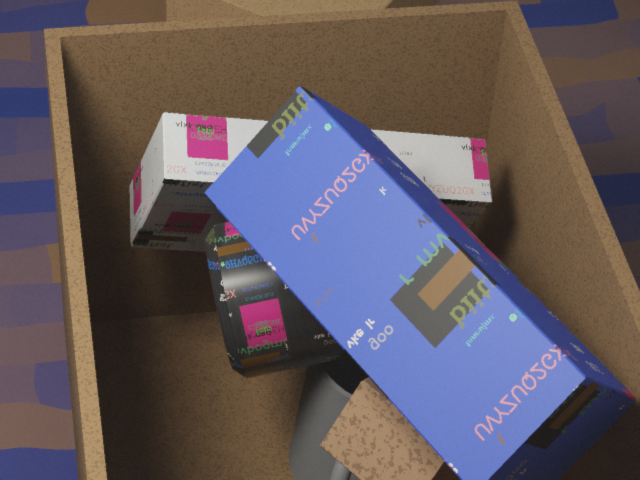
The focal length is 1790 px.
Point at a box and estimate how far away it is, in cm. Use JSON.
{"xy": [416, 297], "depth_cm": 78.2}
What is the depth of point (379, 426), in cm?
84.0
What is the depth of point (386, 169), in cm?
80.9
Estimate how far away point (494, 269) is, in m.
0.805
